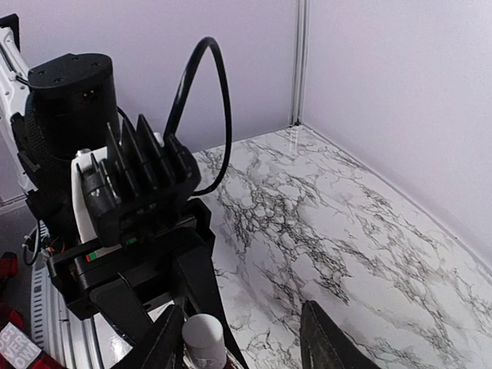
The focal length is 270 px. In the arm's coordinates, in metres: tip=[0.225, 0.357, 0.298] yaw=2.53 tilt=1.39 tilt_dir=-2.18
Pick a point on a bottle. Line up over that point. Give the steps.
Bottle: at (202, 332)
Going straight down, the gripper lands at: (242, 344)
Offset right in the image ~ -0.014 m
Offset up in the image ~ -0.009 m, ignoring height (the point only appears above the landing spot because of the viewpoint)
Image right, in the arm's axes = (cos(yaw), sin(yaw)) = (cos(2.53), sin(2.53)) = (-0.819, 0.574)
Image up, in the arm's axes = (-sin(yaw), cos(yaw)) = (-0.574, -0.819)
Move = offset right * image right + offset up * image up = -0.014 * (-0.819, 0.574) + (-0.009) * (-0.574, -0.819) = (0.017, -0.001) m
Target = tip + move = (0.225, 0.357) + (0.017, -0.001) = (0.242, 0.356) m
Distance to move = sqrt(0.017**2 + (-0.001)**2) = 0.017 m
Already lined up (within 0.02 m)? 0.017 < 0.02, so yes
